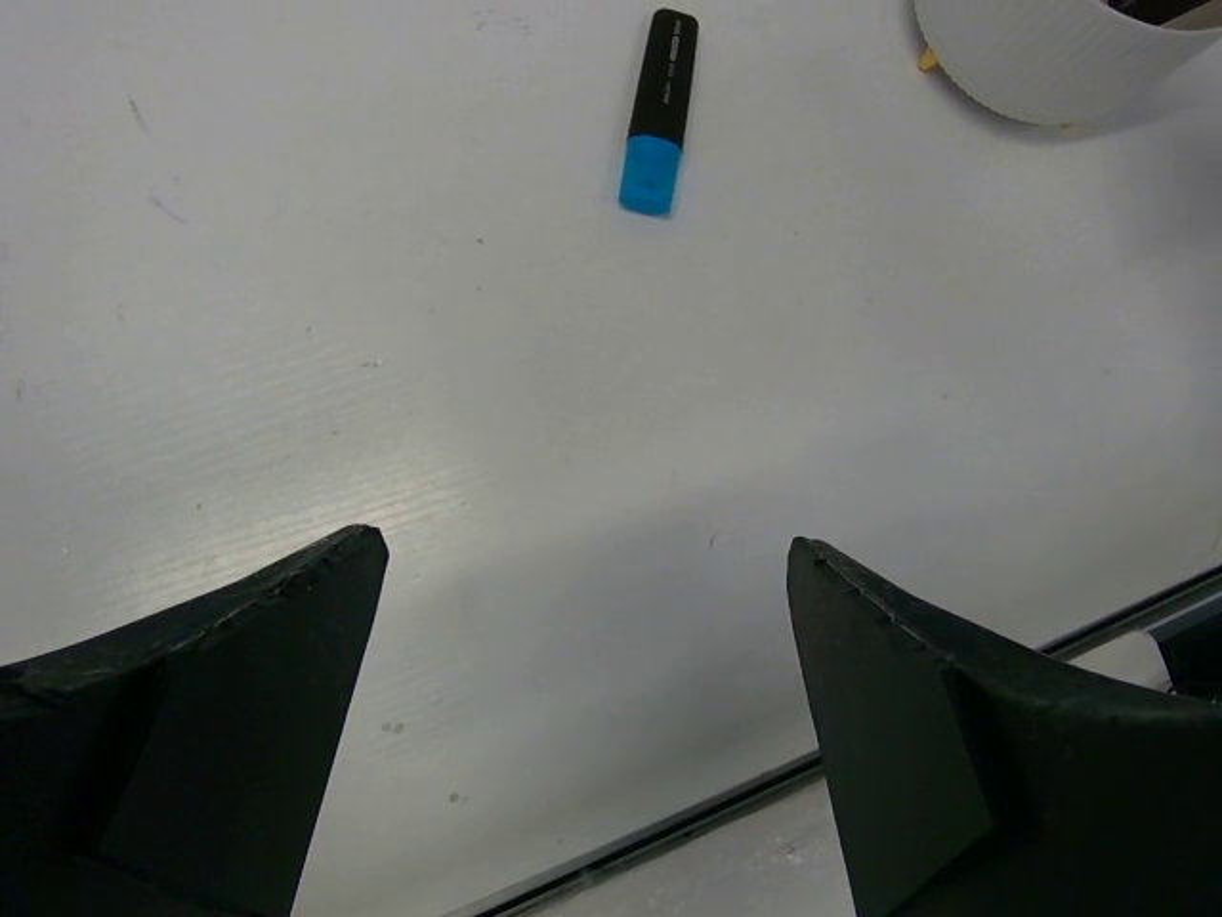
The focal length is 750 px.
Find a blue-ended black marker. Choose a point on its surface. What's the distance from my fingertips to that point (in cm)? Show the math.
Where the fingertips would meet: pixel (580, 549), depth ≈ 14.9 cm
Blue-ended black marker: pixel (663, 90), depth ≈ 36.0 cm
Ahead = object depth - fingertip depth = 36.0 - 14.9 = 21.1 cm
Right of the fingertips ≈ 3.1 cm
Down from the fingertips ≈ -19.7 cm
Distance = sqrt(ahead^2 + right^2 + down^2) = sqrt(21.1^2 + 3.1^2 + (-19.7)^2) = 29.0 cm
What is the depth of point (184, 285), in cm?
32.7
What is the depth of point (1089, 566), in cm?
38.6
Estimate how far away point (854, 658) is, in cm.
10.7
